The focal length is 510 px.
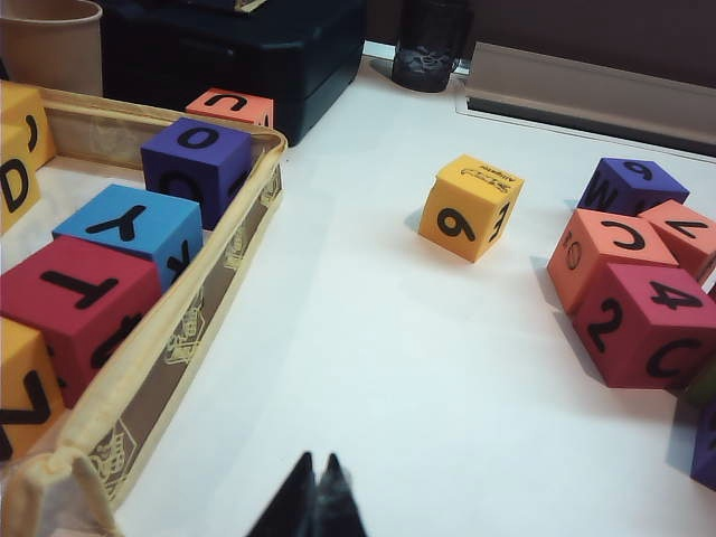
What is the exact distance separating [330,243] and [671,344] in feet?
0.692

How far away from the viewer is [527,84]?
663mm

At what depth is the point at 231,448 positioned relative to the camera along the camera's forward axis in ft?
0.727

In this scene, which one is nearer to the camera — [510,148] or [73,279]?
[73,279]

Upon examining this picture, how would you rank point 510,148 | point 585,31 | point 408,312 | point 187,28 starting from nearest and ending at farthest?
point 408,312
point 187,28
point 510,148
point 585,31

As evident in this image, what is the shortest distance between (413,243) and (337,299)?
88 millimetres

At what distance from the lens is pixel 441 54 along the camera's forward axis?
61.6 centimetres

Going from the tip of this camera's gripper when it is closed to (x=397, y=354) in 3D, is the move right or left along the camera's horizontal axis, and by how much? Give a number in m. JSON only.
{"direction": "right", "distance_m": 0.026}

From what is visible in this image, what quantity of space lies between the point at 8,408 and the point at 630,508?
25.7cm

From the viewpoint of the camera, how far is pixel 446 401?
0.851 ft

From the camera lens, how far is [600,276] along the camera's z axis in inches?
11.74

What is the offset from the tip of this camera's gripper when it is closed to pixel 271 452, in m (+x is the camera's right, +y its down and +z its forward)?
(-0.033, 0.042, 0.128)

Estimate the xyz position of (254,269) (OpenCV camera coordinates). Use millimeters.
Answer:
(-71, -1, 317)

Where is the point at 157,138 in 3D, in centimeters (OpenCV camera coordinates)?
(-13.2, -8.3, 32.1)

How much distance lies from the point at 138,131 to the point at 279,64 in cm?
11.9

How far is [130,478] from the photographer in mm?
201

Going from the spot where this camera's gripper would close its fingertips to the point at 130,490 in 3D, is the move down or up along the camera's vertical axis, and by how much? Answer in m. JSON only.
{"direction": "down", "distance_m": 0.049}

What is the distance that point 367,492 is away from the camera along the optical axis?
21.5cm

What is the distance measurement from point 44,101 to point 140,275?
0.228 metres

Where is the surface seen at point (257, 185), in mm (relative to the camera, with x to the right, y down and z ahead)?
(-66, -51, 307)

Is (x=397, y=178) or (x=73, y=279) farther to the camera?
(x=397, y=178)

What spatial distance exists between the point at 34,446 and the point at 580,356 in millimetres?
278

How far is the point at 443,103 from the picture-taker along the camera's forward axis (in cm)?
61.3

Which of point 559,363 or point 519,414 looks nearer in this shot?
point 519,414

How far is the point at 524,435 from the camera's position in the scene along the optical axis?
9.86 inches

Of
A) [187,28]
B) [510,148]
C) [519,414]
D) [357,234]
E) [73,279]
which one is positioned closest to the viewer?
[73,279]

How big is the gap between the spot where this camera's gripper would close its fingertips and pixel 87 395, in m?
0.117
